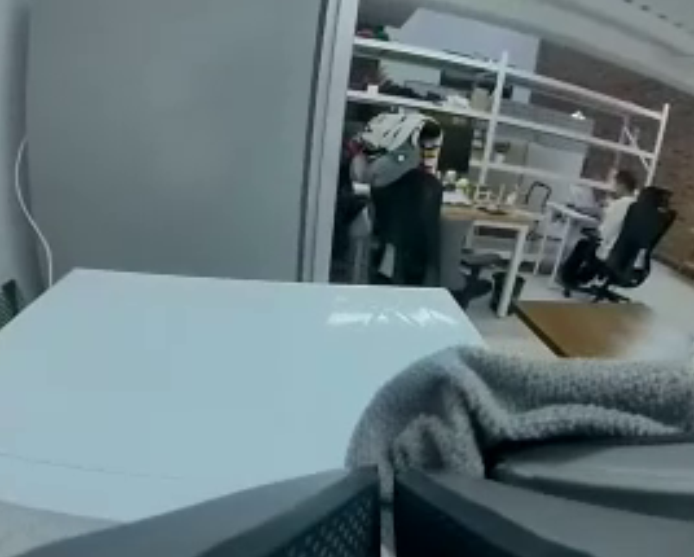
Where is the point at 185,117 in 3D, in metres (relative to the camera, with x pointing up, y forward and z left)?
(0.269, 0.623, 0.281)

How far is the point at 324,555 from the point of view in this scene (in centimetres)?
7.7

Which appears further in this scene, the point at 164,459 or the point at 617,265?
the point at 617,265

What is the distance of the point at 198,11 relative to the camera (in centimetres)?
56.4

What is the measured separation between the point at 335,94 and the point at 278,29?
0.149 metres

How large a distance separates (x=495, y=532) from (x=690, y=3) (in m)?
3.818

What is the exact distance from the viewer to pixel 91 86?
574 mm

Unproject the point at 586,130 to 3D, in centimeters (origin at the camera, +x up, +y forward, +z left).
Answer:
(138.8, 309.6, -222.1)

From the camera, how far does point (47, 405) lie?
0.264 metres

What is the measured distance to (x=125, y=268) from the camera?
68.9 centimetres

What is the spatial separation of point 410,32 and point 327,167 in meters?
3.070

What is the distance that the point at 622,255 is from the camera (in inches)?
98.27

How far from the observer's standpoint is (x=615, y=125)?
10.396ft

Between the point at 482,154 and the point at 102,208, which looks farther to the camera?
the point at 482,154

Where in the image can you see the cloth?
[529,397]

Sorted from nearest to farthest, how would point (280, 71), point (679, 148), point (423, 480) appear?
point (423, 480) → point (280, 71) → point (679, 148)

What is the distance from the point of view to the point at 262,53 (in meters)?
0.608

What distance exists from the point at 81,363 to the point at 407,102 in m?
2.913
